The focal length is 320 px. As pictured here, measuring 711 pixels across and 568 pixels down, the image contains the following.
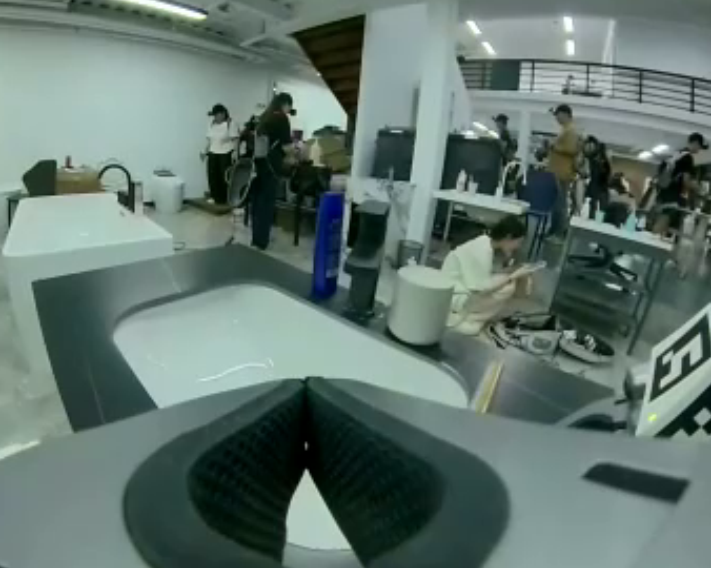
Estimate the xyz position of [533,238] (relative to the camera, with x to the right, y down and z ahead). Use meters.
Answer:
(1.679, -0.379, 2.845)

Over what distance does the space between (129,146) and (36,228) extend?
3.261 m

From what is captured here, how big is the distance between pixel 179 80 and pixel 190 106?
0.424m

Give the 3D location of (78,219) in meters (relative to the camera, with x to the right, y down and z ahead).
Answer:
(-1.547, -0.313, 1.354)

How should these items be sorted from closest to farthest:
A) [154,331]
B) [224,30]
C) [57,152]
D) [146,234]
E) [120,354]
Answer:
[120,354] < [154,331] < [146,234] < [57,152] < [224,30]

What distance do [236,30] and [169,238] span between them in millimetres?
4236

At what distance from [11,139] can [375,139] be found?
4535 mm

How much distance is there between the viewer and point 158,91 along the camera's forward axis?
344.9 centimetres

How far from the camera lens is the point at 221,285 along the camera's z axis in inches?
21.48

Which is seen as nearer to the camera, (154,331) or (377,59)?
(154,331)

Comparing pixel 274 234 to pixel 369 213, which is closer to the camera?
pixel 369 213

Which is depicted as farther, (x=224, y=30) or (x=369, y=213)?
(x=224, y=30)

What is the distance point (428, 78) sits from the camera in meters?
2.548

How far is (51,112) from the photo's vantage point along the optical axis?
2460 mm

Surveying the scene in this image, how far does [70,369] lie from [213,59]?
17.660 feet

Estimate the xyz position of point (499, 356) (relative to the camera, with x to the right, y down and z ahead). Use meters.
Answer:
(0.210, 0.109, 0.458)

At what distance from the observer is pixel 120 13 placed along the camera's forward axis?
96.00 inches

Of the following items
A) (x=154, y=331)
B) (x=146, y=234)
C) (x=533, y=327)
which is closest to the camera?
(x=154, y=331)

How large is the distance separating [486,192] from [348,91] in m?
2.934

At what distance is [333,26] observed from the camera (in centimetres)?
326.2

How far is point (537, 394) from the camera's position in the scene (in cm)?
38.5

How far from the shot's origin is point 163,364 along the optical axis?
0.349 metres

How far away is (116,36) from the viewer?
2639mm
